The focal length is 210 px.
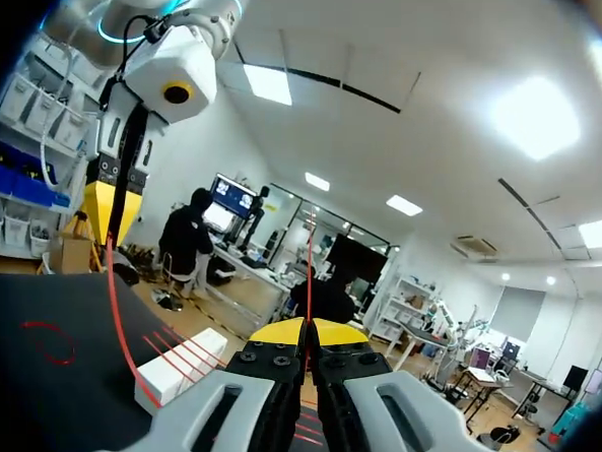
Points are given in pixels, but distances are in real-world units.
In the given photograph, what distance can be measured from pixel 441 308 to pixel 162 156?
402.6 cm

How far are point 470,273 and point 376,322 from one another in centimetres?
278.0

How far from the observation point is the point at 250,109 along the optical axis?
302.1 centimetres

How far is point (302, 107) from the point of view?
239.4 cm

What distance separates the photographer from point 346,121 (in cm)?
224.7

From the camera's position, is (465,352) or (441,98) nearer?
(441,98)

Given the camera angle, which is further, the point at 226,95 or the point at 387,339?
the point at 387,339

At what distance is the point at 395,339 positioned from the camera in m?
2.879

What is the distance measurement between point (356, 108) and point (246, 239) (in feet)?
8.475

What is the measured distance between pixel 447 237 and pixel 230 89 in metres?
4.735

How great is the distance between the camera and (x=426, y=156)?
6.575 ft

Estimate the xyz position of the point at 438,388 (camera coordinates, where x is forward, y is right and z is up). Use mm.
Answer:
(1550, 1570, -1898)

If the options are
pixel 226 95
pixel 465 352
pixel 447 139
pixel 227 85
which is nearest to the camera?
pixel 447 139

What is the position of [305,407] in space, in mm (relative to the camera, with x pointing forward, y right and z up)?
(446, 5, -517)

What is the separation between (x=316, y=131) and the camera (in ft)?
9.291

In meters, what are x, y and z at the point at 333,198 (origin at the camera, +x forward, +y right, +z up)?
(4.873, 0.746, 0.633)

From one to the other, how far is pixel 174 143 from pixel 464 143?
334.0 cm

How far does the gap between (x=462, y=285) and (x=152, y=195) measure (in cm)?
649.0

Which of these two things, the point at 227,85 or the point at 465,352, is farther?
the point at 227,85

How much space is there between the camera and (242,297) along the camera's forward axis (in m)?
3.185

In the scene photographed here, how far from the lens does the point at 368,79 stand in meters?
1.464

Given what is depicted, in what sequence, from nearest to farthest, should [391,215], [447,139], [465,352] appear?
[447,139] → [465,352] → [391,215]

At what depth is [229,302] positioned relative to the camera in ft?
7.723
